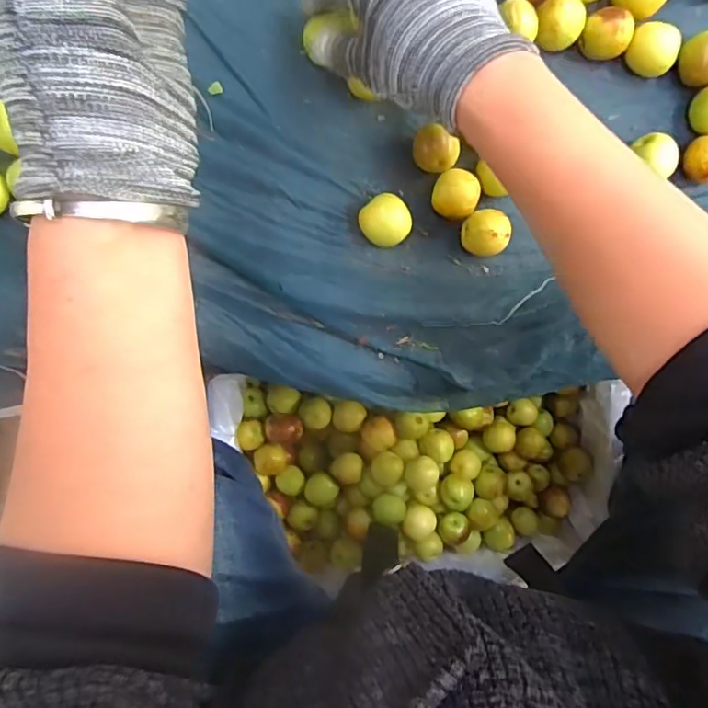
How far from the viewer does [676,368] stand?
24.1cm

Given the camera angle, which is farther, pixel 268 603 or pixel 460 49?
pixel 268 603

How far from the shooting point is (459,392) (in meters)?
0.404

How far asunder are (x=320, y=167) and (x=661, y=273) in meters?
0.229

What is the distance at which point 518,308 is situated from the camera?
0.380 m

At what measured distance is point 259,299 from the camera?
38.1cm

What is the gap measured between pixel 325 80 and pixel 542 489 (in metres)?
0.484

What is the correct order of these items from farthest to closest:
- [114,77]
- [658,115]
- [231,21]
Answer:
1. [658,115]
2. [231,21]
3. [114,77]

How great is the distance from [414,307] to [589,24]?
0.226m

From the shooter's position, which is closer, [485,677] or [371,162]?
[485,677]

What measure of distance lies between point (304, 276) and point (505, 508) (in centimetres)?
40.2

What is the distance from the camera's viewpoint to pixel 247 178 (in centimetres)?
37.3

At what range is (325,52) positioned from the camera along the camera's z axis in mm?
336

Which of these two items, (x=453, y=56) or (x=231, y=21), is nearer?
(x=453, y=56)

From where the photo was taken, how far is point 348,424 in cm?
57.8

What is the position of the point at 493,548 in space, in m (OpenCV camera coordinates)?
(0.158, 0.221, 0.632)

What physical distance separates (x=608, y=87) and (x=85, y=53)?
367 millimetres

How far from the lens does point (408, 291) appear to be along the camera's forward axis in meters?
0.384

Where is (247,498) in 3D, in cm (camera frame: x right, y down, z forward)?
(-7.1, 9.7, 37.3)

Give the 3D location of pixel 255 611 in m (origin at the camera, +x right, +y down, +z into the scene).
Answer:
(-0.063, 0.165, 0.357)

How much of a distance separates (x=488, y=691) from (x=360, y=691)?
47 mm

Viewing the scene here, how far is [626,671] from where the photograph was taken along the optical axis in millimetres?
215

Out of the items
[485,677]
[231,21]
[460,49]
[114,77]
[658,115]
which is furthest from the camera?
[658,115]
